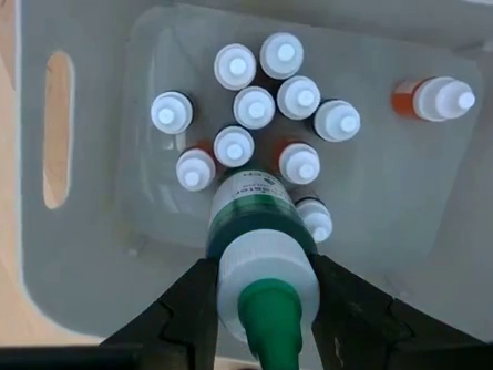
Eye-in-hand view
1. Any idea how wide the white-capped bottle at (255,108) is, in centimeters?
1.8 cm.
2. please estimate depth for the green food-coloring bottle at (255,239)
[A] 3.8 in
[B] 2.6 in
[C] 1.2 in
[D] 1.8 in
[A]
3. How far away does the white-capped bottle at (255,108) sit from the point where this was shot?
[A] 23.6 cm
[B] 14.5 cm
[B]
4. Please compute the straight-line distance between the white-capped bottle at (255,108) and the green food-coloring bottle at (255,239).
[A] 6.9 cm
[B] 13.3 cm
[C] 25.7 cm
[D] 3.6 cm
[A]
